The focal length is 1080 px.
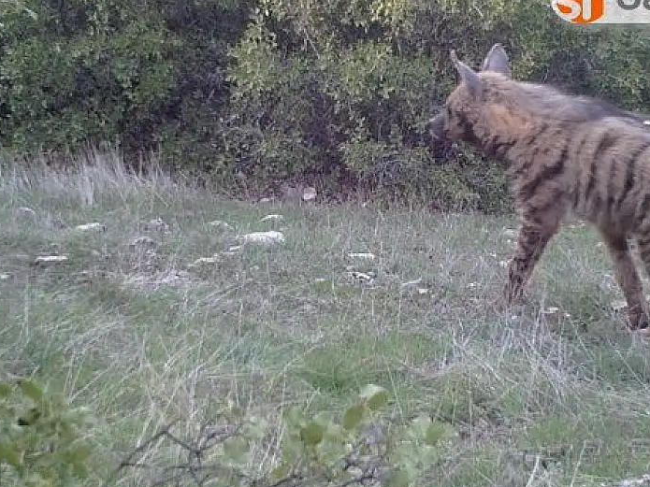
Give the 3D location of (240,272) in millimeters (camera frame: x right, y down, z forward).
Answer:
(-479, 165, 6171)

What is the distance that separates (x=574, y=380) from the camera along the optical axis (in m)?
4.51

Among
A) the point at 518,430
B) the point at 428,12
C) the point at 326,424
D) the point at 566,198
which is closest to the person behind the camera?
the point at 326,424

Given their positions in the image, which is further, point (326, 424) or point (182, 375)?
point (182, 375)

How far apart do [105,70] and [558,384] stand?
24.9ft

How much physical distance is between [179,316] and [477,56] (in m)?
5.79

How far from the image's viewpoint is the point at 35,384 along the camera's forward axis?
218 cm

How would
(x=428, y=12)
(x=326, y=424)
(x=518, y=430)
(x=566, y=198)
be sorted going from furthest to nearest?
(x=428, y=12)
(x=566, y=198)
(x=518, y=430)
(x=326, y=424)

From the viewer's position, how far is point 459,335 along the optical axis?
5.14m

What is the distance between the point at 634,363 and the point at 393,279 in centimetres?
176

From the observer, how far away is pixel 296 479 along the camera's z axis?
2478 mm

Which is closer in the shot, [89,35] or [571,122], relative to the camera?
[571,122]

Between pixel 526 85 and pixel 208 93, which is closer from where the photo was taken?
pixel 526 85

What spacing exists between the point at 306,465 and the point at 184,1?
9402 mm

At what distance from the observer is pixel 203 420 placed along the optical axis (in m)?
3.68

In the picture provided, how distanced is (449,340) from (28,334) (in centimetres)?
187

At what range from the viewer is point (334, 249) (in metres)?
7.07

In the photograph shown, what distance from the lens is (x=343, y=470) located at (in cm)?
244

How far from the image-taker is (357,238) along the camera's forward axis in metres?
7.52

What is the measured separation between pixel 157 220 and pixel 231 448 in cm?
575

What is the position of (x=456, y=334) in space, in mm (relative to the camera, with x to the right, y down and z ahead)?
(629, 432, 5148)

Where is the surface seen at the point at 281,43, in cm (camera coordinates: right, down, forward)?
(-43, -202, 1090)

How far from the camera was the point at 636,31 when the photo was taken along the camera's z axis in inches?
432
